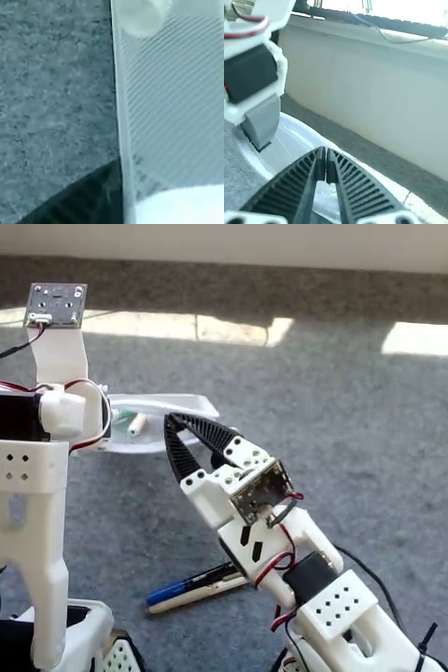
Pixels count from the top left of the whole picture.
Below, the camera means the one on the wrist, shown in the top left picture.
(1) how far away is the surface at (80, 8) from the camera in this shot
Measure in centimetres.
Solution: Maybe 27 cm.
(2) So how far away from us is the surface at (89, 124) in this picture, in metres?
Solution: I'd say 0.27 m.
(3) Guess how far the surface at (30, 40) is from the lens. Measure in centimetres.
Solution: Around 27 cm.
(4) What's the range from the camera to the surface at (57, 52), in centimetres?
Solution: The camera is 27 cm from the surface at (57, 52).
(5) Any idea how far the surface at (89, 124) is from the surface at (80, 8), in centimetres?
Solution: 6 cm or so.
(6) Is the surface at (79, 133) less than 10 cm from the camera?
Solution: No.
